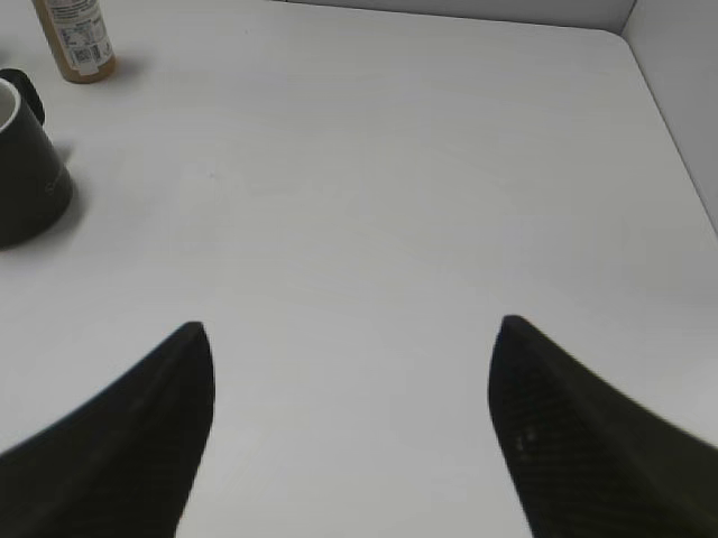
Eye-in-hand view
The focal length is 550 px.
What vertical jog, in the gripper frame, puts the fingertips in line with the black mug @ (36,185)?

Down by 4.3 centimeters.

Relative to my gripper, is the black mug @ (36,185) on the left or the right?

Left.

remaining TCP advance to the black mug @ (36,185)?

26.7 centimeters.

